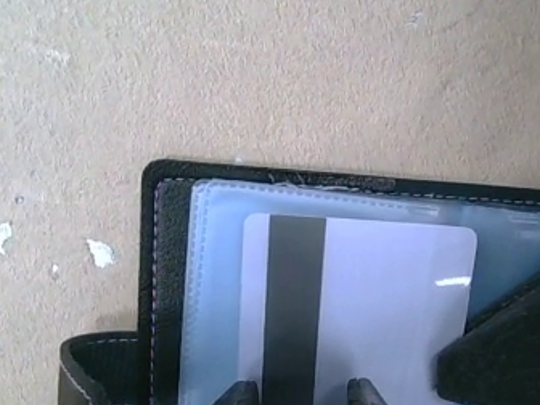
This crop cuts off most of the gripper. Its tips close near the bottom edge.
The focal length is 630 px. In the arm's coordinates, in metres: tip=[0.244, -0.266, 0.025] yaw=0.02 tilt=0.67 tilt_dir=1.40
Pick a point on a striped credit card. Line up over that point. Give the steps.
Striped credit card: at (347, 298)
Where the gripper would land: (298, 384)
Offset right in the image ≈ 0.011 m
Offset up in the image ≈ 0.022 m
Image right, in the arm's axes = (cos(yaw), sin(yaw)) = (cos(0.02), sin(0.02)) = (1.000, 0.020)
Image up, in the arm's axes = (-sin(yaw), cos(yaw)) = (-0.020, 1.000)
Move = offset right * image right + offset up * image up = 0.011 * (1.000, 0.020) + 0.022 * (-0.020, 1.000) = (0.011, 0.022) m
Goal = tip + move = (0.244, -0.266) + (0.011, 0.022) = (0.255, -0.244) m
Length of the move = sqrt(0.011^2 + 0.022^2) = 0.025 m
Lined up to begin with (within 0.02 m)? 0.025 >= 0.02, so no
